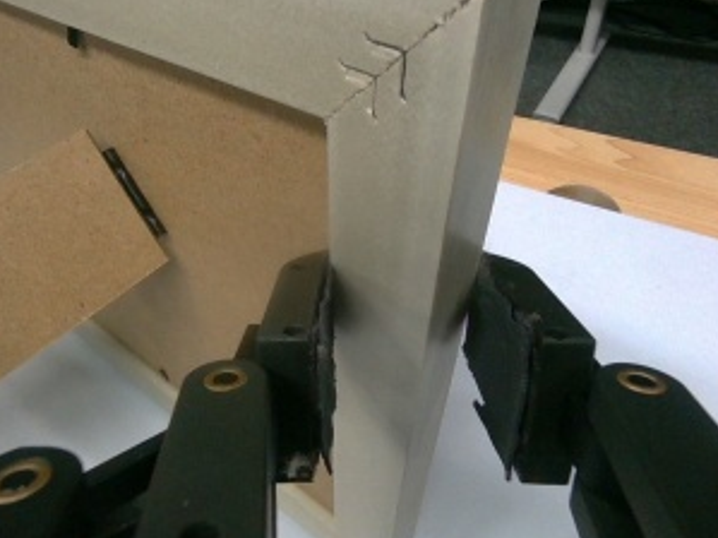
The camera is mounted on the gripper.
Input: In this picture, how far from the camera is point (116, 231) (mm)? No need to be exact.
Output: 168 mm
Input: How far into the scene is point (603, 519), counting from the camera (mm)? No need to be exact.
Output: 65 mm
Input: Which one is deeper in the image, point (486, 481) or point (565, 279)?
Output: Point (565, 279)
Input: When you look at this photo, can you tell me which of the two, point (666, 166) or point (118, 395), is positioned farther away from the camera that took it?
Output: Point (666, 166)
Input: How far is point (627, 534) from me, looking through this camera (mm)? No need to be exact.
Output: 62 mm
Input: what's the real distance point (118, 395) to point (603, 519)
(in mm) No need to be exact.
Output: 244 mm
